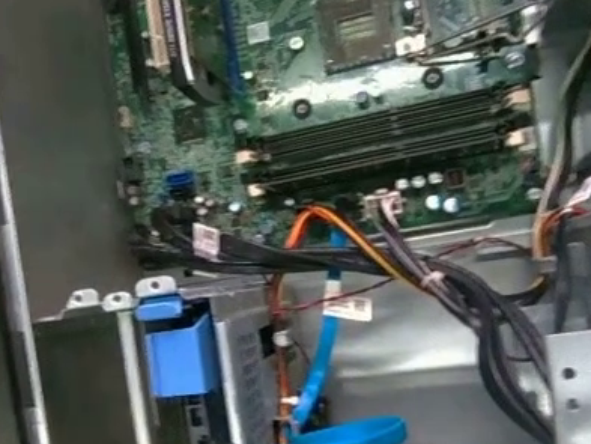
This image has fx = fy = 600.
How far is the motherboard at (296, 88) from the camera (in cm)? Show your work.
Actual size ≈ 24.7 cm
Edges: (118, 88), (528, 88)
Apparent size = 528 - 118 = 410 px
Distance from the camera = focal length · actual size / apparent size = 600 · 24.7 / 410 = 36.1 cm
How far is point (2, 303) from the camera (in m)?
0.24
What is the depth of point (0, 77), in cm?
25.5
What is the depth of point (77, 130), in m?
0.33
